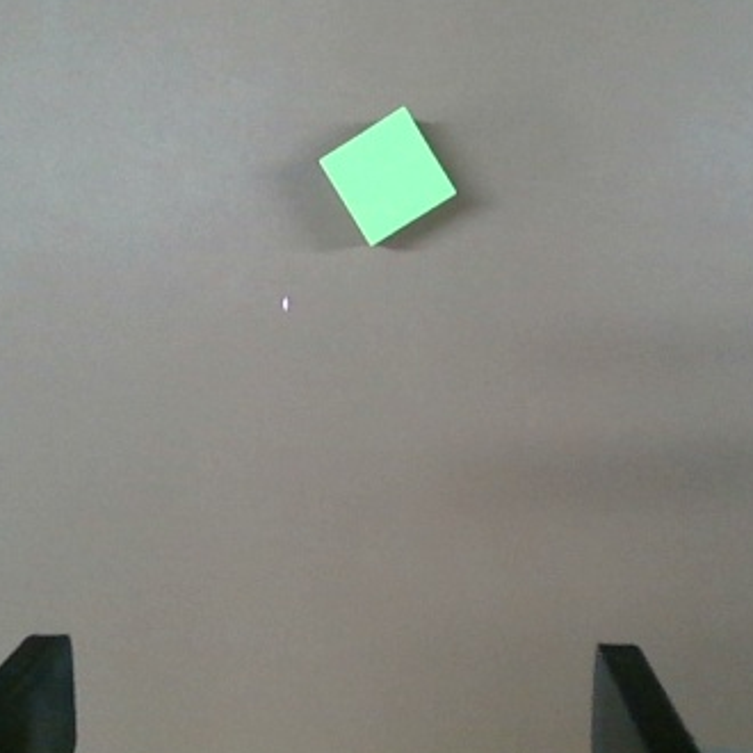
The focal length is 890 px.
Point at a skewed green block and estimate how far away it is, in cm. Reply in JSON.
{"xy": [386, 174], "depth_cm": 53.1}
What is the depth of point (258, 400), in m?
0.611
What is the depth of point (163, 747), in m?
0.648
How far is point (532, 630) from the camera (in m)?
0.635
